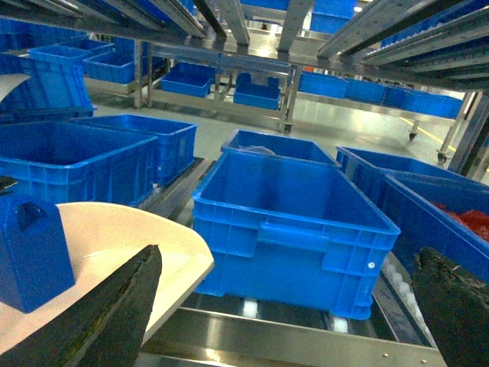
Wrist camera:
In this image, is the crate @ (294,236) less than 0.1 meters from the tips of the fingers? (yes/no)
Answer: no
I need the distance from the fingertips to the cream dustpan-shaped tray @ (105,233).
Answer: 0.295 meters
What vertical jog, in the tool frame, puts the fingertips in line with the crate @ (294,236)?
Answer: down by 0.201 meters
